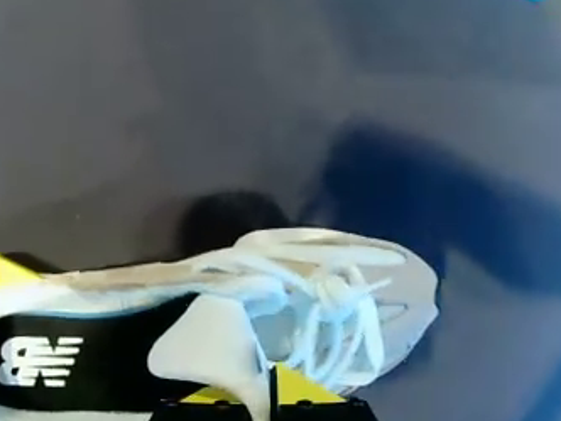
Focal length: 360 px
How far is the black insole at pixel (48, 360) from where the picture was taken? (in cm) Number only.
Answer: 15.2
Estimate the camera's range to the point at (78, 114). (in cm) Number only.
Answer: 20.5
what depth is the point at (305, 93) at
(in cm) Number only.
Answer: 24.3
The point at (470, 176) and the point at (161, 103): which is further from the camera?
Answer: point at (470, 176)
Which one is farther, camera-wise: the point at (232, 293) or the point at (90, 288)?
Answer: point at (90, 288)
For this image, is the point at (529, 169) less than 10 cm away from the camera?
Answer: No.
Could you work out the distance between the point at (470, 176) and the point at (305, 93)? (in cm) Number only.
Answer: 15.7
